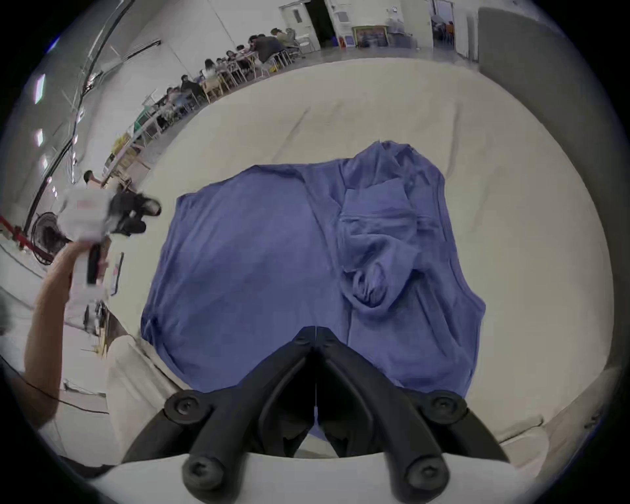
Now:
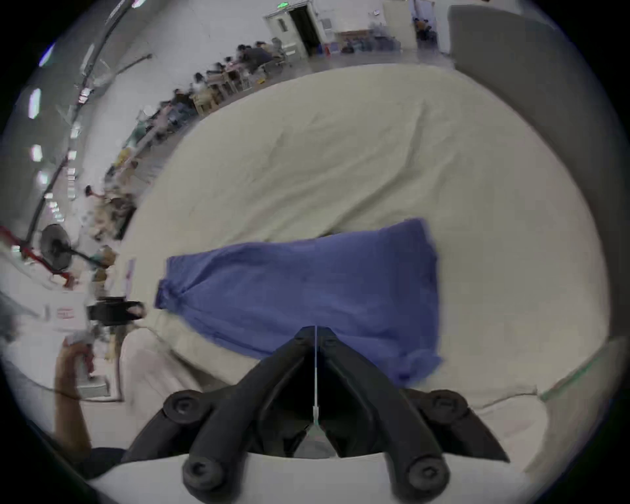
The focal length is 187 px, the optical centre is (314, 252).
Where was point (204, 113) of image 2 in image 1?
[211, 100]
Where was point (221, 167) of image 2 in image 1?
[225, 154]
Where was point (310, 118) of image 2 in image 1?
[329, 104]
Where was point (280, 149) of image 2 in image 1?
[293, 136]
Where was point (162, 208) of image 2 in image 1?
[159, 197]
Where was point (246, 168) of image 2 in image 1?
[253, 156]
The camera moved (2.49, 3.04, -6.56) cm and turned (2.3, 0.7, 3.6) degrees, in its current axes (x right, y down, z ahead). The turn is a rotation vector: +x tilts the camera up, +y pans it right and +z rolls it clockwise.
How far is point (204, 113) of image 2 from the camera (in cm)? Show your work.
In image 1: (211, 100)
Lens distortion: too large to triangulate
Estimated depth ≈ 365.5 cm
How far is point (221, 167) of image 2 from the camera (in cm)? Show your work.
In image 1: (225, 154)
Lens distortion: too large to triangulate
Estimated depth ≈ 51.5 cm
